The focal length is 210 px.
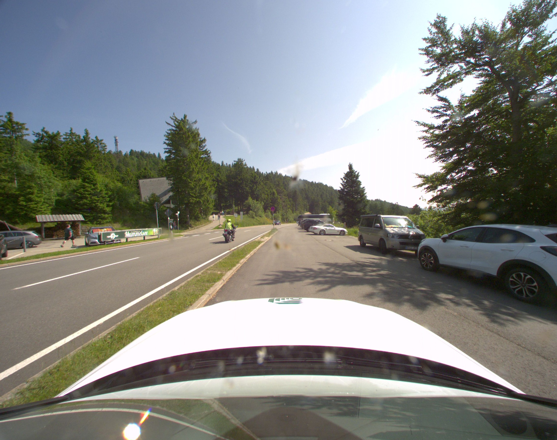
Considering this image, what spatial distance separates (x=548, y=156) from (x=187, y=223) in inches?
1574

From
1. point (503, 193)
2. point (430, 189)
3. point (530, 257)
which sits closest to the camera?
point (530, 257)

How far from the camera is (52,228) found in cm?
2546

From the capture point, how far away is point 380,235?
1056 centimetres

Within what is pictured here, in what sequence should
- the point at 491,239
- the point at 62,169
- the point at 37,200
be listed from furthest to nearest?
the point at 62,169
the point at 37,200
the point at 491,239

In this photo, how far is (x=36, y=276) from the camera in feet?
19.6

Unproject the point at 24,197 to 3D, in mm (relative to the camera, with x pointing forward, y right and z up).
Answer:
(25049, -30965, 2532)

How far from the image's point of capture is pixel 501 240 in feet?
15.3

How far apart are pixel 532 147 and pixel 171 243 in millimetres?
18097

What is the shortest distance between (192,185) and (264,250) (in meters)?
30.6

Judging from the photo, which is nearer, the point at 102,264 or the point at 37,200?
the point at 102,264

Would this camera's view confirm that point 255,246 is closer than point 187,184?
Yes

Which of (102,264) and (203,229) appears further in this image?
(203,229)

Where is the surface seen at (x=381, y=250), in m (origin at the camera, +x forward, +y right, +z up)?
(10.15, 4.84, -1.53)

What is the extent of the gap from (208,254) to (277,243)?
18.6 ft

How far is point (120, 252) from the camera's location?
33.9ft

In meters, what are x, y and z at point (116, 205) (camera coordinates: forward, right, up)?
(32.96, -26.18, 2.10)

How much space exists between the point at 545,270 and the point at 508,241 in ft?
3.21

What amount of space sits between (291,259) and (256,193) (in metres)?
70.3

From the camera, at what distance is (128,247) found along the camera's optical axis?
12.6 metres

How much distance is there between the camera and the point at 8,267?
7.47 metres

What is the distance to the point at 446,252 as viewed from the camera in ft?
19.7

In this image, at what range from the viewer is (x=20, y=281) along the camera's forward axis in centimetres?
549
